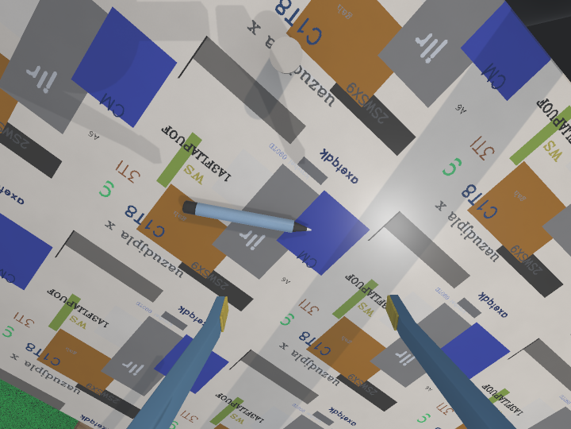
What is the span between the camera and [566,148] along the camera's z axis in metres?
0.259

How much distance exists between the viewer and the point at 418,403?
36.3cm

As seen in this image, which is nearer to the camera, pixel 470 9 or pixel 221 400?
pixel 470 9

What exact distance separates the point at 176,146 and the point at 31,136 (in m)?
0.115

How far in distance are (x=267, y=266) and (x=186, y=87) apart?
0.532 ft

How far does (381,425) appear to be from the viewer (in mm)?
377

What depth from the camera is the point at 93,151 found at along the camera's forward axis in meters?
0.269

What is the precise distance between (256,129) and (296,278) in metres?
0.137

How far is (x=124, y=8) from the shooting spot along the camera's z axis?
231 mm

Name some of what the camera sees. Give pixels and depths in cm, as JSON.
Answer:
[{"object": "pen", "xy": [242, 217], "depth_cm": 27.6}, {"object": "cap", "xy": [285, 55], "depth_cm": 21.5}]

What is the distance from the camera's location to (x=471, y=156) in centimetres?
26.3

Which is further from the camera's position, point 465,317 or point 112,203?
point 465,317

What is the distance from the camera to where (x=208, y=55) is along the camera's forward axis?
0.241 metres

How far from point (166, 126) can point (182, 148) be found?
0.066 feet

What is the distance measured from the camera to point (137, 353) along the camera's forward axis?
346 millimetres

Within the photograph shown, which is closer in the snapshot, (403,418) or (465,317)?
(465,317)

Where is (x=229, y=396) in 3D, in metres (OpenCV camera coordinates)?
(-0.061, 0.199, 0.366)

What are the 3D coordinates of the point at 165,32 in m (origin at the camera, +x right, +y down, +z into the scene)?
(-0.085, -0.128, 0.236)
